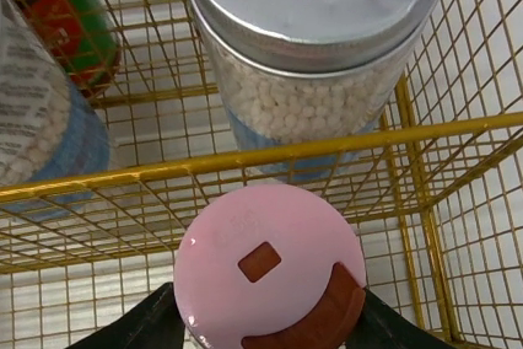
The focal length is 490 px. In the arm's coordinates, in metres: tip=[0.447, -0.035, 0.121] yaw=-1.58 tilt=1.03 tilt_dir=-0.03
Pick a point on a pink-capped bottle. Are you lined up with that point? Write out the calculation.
Pink-capped bottle: at (267, 272)
Spot straight below the gripper: (263, 294)
Gap right in the picture ≈ 0.000 m
Gap up in the picture ≈ 0.004 m
Picture right, in the arm's axes = (cos(yaw), sin(yaw)) = (cos(-1.58), sin(-1.58)) = (-0.009, -1.000)
Picture up, in the arm's axes = (-sin(yaw), cos(yaw)) = (1.000, -0.009)
Move = gap right × picture right + gap up × picture up = 0.000 × (-0.009, -1.000) + 0.004 × (1.000, -0.009) = (0.004, 0.000) m
New position = tip + move = (0.447, -0.035) + (0.004, 0.000) = (0.451, -0.035) m
Distance to move = √(0.004² + 0.000²) = 0.004 m
Lined up (within 0.02 m)? 0.004 < 0.02, so yes
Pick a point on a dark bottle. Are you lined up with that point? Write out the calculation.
Dark bottle: at (60, 7)
Spot straight below the gripper: (263, 294)
Gap right in the picture ≈ -0.074 m
Gap up in the picture ≈ 0.104 m
Picture right, in the arm's axes = (cos(yaw), sin(yaw)) = (cos(-1.58), sin(-1.58)) = (-0.009, -1.000)
Picture up, in the arm's axes = (-sin(yaw), cos(yaw)) = (1.000, -0.009)
Move = gap right × picture right + gap up × picture up = -0.074 × (-0.009, -1.000) + 0.104 × (1.000, -0.009) = (0.105, 0.073) m
New position = tip + move = (0.447, -0.035) + (0.105, 0.073) = (0.552, 0.038) m
Distance to move = √(0.105² + 0.073²) = 0.128 m
Lined up (within 0.02 m)? 0.128 ≥ 0.02, so no
